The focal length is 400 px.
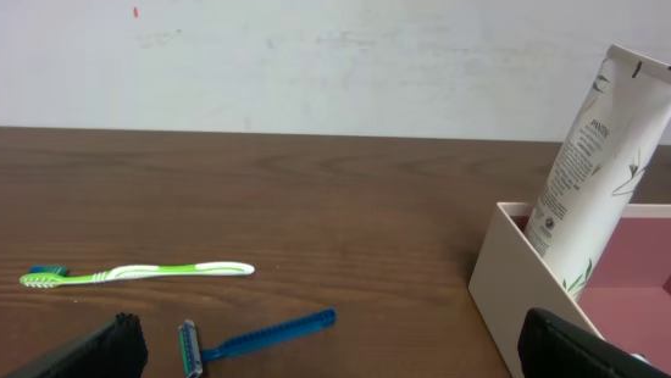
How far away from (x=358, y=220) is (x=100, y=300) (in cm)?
25.3

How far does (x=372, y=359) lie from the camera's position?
286 mm

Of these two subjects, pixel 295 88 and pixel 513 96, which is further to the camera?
pixel 513 96

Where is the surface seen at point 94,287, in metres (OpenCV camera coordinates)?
(-0.201, 0.082, 0.321)

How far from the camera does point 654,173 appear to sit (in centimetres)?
59.5

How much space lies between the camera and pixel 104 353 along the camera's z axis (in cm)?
7.1

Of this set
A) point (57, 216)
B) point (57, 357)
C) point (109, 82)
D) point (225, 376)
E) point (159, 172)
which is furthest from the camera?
point (109, 82)

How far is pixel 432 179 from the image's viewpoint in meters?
0.53

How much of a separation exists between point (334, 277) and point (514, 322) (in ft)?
0.49

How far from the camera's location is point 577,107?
643 mm

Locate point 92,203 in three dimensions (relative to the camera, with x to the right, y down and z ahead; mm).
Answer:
(-266, 15, 422)

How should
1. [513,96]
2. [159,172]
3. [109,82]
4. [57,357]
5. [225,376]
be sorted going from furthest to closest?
[513,96] → [109,82] → [159,172] → [225,376] → [57,357]

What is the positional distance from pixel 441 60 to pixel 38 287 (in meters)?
0.55

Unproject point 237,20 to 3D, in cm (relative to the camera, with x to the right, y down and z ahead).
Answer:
(-13.3, -22.7, 52.8)

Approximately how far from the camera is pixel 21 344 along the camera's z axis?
270 millimetres

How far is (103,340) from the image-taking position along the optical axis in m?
0.07

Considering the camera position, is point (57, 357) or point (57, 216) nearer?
point (57, 357)

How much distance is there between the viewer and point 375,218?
439mm

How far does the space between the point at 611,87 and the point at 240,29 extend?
447 millimetres

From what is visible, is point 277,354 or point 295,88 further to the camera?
point 295,88

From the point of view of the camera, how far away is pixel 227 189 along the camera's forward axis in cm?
46.8

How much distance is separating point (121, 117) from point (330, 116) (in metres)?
0.31

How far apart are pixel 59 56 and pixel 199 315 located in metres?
0.45
